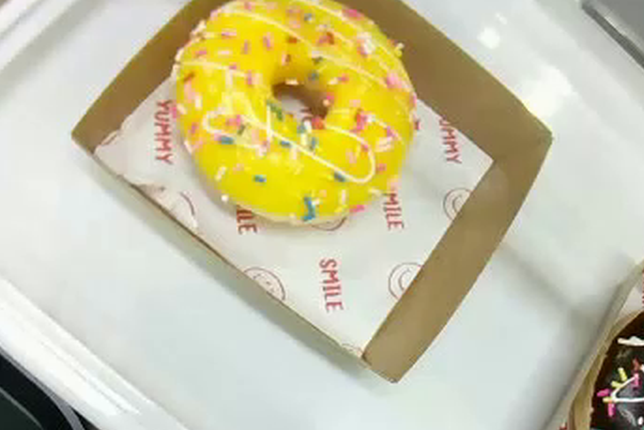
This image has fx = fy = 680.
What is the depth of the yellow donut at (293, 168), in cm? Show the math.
True size ≈ 8.8 cm
Edge pixels: (177, 107), (414, 107)
Size in pixels = 414 - 177 = 237 px
Distance from the camera = focal length · true size / size in pixels = 680 · 8.8 / 237 = 25.2 cm
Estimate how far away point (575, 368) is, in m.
0.282
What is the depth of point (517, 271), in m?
0.284
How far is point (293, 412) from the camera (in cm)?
25.1
